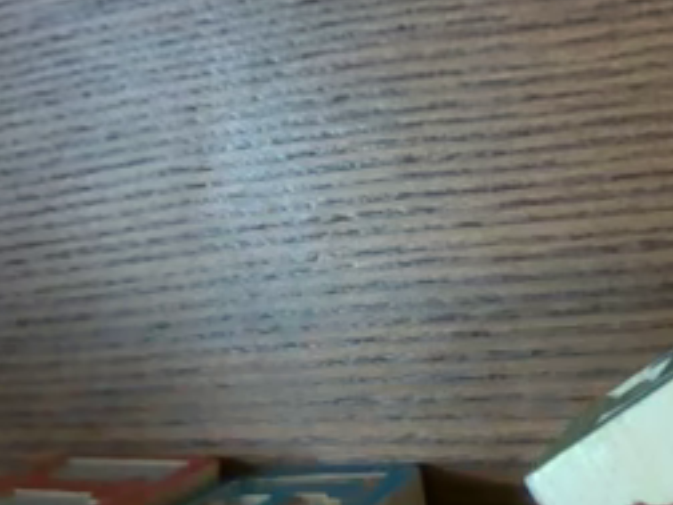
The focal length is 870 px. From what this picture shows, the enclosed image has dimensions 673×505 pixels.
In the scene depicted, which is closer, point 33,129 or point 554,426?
point 554,426

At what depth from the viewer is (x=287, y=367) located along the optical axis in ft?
0.407

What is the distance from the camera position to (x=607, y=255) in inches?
3.99

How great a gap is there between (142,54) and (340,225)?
0.129ft

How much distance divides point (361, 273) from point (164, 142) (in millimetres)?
36

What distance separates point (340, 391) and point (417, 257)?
22 mm

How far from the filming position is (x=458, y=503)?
11.3cm

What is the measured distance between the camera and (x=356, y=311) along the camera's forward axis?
11.8 cm

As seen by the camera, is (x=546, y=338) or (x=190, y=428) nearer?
(x=546, y=338)

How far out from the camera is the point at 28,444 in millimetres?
148

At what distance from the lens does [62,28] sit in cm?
13.8

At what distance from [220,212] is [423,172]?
31 millimetres

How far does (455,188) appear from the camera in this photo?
11.0cm

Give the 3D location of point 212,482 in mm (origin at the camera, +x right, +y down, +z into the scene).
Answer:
(-16, 32, 125)

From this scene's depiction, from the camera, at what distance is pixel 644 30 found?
9.8cm

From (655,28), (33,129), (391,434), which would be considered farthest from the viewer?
(33,129)

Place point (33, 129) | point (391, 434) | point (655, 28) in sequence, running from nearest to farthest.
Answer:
point (655, 28) → point (391, 434) → point (33, 129)

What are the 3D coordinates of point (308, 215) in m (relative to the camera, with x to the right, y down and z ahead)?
(-0.003, -0.005, 0.121)

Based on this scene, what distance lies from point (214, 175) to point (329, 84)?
2.2 cm

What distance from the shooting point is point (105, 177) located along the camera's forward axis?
137mm

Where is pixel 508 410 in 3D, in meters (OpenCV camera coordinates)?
(0.022, 0.020, 0.109)

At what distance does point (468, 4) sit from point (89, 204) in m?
0.065
